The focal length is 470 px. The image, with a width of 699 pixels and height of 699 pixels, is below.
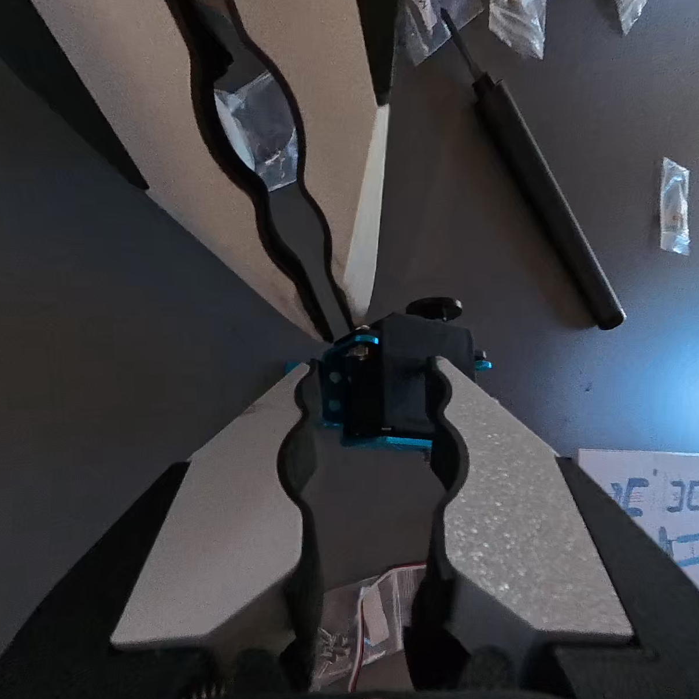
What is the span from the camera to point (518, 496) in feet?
0.265

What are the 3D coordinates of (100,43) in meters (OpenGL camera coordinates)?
(-0.051, 0.062, -0.110)

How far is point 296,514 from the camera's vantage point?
7.9 centimetres

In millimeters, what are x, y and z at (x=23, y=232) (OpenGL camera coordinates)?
(-98, 33, -155)

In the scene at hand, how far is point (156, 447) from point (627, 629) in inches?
5.99

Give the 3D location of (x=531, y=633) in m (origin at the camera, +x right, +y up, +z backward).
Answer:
(0.025, -0.039, -0.057)

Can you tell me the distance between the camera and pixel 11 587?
0.471 ft

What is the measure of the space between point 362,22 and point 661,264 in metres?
0.314

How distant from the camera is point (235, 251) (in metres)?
0.132

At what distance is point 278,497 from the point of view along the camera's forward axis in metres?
0.083

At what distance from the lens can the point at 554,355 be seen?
271 mm

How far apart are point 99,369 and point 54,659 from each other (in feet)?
0.380

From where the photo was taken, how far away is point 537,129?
271 millimetres

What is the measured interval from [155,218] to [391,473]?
140 millimetres

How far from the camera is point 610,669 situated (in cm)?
5.2

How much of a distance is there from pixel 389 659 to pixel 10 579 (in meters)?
0.158

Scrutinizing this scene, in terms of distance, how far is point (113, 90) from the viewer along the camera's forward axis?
0.114m
